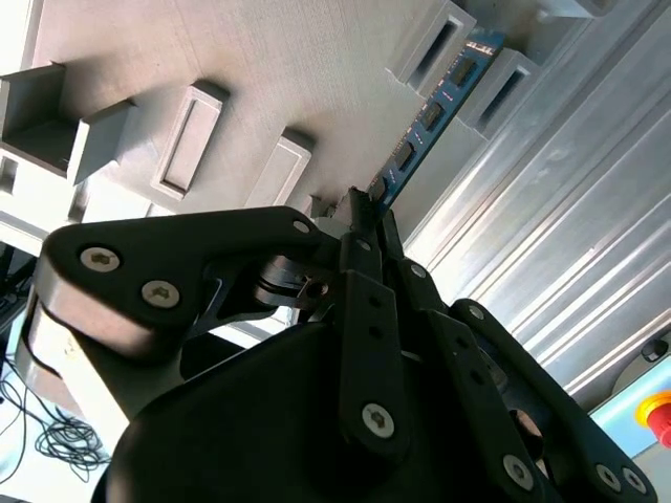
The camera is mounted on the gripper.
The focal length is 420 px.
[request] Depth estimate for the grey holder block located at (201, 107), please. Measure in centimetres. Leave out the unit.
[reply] 19.4
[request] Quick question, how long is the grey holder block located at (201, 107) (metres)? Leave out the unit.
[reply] 0.061
